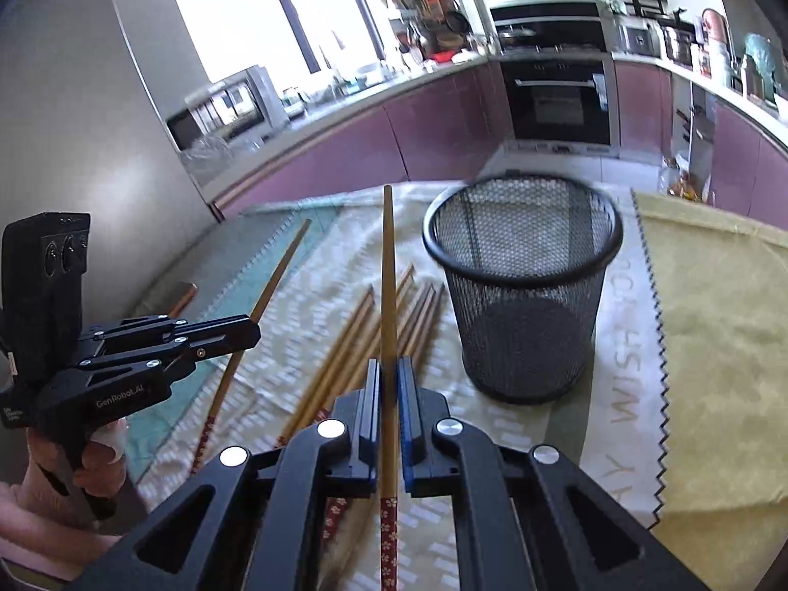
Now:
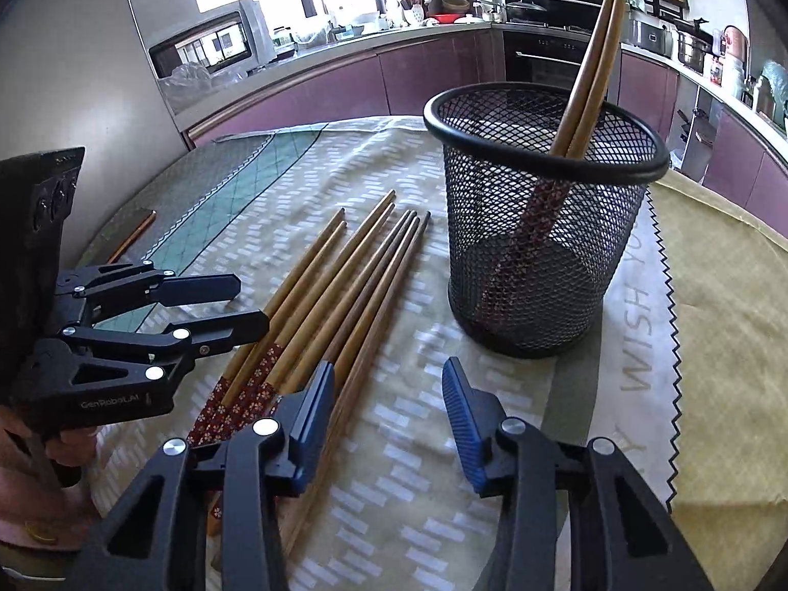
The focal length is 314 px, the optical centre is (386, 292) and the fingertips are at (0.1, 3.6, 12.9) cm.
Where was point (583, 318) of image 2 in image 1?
[575, 366]
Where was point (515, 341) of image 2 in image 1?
[517, 391]
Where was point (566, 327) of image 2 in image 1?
[559, 375]
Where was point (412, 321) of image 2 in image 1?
[434, 383]
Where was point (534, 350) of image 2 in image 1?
[534, 397]
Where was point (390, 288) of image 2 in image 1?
[415, 356]
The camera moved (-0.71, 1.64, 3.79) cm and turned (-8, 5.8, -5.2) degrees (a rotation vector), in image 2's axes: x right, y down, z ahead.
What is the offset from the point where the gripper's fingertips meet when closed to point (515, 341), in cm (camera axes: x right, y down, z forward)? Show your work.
In image 1: (517, 391)
Lens distortion: too large to triangulate
Depth by eye ≈ 12.9 cm
Right of the camera ≈ 5.7 cm
Down from the camera ≈ 2.2 cm
From the fingertips = (right, down, depth) − fingertips = (5.7, 2.2, 12.9) − (0.1, 3.6, 12.9) = (5.6, -1.4, 0.0) cm
Between the fingers? no
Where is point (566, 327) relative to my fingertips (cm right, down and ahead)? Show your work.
In image 1: (559, 375)
Lens distortion: large, but it has little effect on this depth
Corrected for the turn = (559, 375) rotated by (8, -5.8, 5.2) degrees = (510, 339)
Shift in x = 510 − 566 = -56 px
Pixels from centre = 510 − 386 = 124 px
Depth = (focal length × move right − pixels from centre × move ahead) ÷ shift = (314 × (-0.71) − 124 × 3.79) ÷ (-56) = (-222.94 − 469.96) ÷ (-56) = -692.9 ÷ (-56) = 12.4 cm
Right of the camera ≈ 8.1 cm
Down from the camera ≈ 1.6 cm
From the fingertips = (right, down, depth) − fingertips = (8.1, 1.6, 12.4) − (0.1, 3.6, 12.9) = (8.0, -2.0, -0.5) cm
Between the fingers? no
